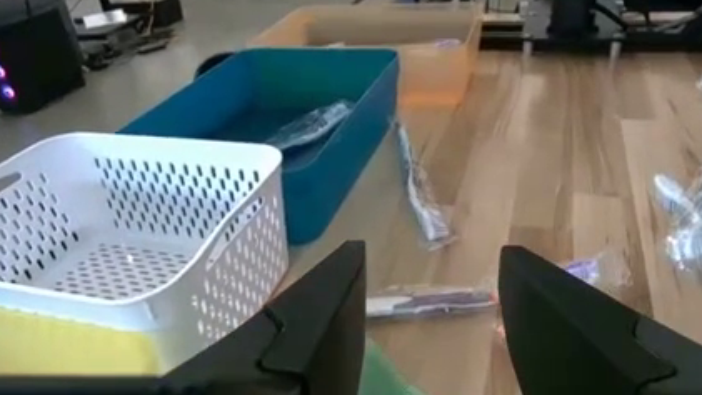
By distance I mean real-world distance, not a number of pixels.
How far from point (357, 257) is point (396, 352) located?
222mm

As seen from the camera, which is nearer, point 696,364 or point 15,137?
point 696,364

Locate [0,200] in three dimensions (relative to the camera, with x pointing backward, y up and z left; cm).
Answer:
(-37.0, -0.2, 23.1)

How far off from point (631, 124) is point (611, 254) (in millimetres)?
209

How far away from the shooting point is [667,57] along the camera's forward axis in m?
0.636

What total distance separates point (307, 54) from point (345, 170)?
0.198 m

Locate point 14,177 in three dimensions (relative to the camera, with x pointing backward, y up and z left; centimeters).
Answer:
(-37.8, 1.4, 22.8)

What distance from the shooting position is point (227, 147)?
360mm

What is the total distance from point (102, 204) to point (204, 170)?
102mm

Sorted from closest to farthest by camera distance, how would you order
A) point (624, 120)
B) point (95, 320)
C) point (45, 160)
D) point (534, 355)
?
point (534, 355), point (95, 320), point (45, 160), point (624, 120)

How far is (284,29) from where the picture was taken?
71.0cm

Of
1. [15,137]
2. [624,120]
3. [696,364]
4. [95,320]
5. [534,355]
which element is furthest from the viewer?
[15,137]

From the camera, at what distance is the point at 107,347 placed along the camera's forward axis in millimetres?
260

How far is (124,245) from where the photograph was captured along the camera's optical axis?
1.389 ft

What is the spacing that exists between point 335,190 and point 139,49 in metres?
4.089

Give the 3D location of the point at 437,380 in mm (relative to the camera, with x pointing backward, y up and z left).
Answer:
(-284, -97, -46)

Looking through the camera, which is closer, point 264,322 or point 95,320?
point 264,322

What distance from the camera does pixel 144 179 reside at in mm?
397

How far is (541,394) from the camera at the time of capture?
84mm

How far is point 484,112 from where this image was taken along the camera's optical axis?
0.562 metres

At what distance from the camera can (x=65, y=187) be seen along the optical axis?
41.0cm

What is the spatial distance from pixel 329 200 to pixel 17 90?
3310mm

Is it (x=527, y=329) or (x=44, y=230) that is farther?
(x=44, y=230)
